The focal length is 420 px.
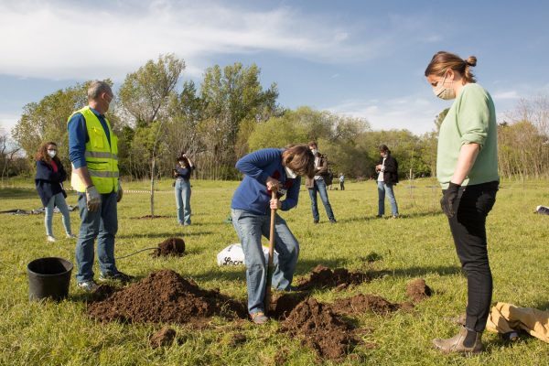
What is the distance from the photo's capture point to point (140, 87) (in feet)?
178

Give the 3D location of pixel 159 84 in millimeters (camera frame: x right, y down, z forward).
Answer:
(-15154, -12981, 55281)

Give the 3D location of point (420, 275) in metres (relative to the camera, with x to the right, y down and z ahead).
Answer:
(2.00, 1.27, 5.73)

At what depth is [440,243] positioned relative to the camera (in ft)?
26.1

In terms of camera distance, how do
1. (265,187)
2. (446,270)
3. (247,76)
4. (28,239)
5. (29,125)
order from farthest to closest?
(247,76), (29,125), (28,239), (446,270), (265,187)

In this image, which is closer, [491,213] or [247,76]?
[491,213]

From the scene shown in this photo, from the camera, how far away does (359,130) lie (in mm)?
70188

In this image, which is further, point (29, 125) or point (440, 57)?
point (29, 125)

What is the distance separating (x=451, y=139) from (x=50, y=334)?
366 cm

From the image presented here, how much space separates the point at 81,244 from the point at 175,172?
20.0 ft

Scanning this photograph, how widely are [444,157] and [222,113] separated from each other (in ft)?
188

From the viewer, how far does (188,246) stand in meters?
7.96

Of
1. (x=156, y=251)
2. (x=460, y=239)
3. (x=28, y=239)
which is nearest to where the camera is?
(x=460, y=239)

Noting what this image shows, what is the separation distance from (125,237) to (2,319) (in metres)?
5.54

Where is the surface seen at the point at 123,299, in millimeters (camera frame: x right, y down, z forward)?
(-1509, 1169, 4199)

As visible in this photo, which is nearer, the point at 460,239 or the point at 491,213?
the point at 460,239

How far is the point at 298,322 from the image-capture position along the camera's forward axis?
387 cm

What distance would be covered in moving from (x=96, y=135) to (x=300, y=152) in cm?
260

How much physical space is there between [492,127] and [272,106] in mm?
62043

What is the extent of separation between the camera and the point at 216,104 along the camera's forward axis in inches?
2335

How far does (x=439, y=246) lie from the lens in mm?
7773

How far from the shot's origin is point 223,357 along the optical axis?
11.0 feet

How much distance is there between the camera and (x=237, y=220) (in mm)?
4543
